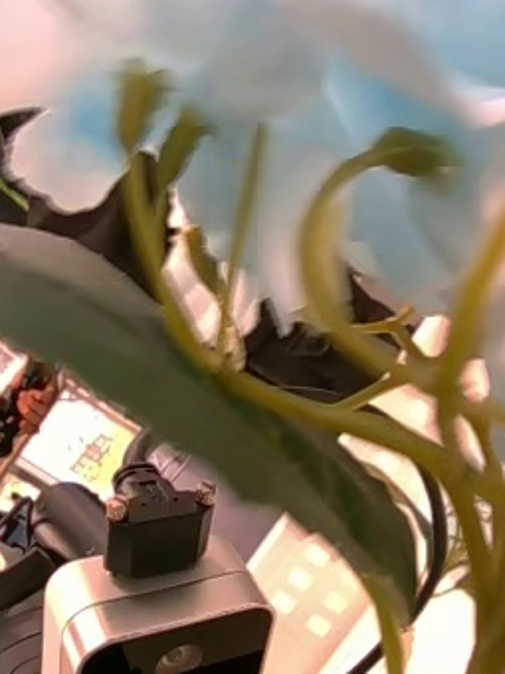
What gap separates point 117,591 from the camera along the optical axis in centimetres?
15.9

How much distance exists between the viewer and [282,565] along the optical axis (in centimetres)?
64.5

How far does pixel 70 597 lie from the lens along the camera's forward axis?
156 millimetres

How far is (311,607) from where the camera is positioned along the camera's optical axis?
65.2 cm

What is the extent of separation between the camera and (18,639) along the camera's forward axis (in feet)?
0.79

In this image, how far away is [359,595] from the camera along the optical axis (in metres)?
0.66

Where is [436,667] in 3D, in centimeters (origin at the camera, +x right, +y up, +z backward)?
(13.4, -23.9, -54.9)

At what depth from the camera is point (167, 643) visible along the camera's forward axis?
0.507ft

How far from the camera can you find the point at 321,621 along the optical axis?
2.145 feet
